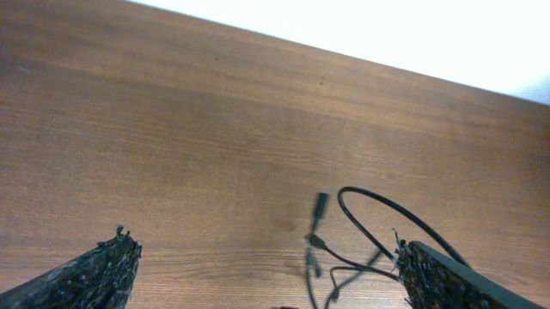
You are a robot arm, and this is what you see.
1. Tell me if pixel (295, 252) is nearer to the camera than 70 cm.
yes
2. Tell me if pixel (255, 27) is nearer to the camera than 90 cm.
yes
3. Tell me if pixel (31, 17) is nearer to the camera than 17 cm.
no
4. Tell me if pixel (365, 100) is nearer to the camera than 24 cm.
no
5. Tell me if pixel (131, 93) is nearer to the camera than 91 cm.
yes
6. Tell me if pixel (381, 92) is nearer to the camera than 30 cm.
no
